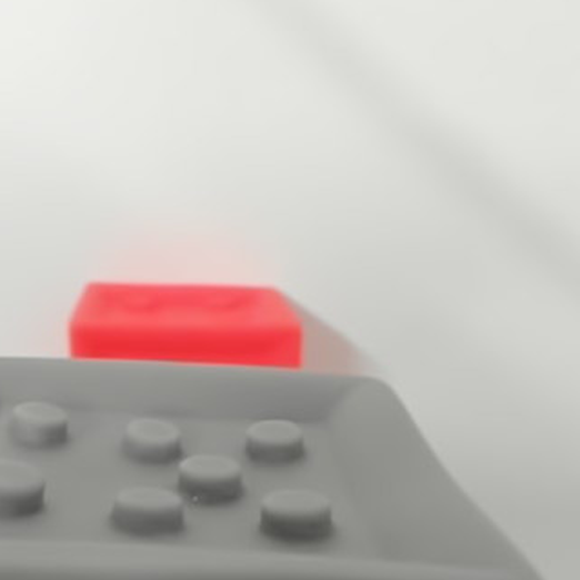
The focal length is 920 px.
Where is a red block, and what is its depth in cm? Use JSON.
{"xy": [164, 322], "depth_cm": 21.5}
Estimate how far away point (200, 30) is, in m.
0.24
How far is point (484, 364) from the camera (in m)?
0.26
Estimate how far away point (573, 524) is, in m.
0.28
